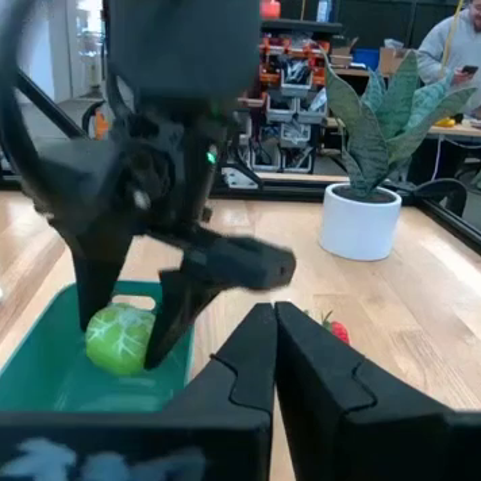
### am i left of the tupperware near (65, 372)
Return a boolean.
false

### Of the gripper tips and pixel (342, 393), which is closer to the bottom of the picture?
pixel (342, 393)

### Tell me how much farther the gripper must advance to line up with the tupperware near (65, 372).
0.172 m

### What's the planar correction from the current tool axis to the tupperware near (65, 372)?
0.131 m left and 0.145 m down

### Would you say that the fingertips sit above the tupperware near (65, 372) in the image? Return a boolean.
true

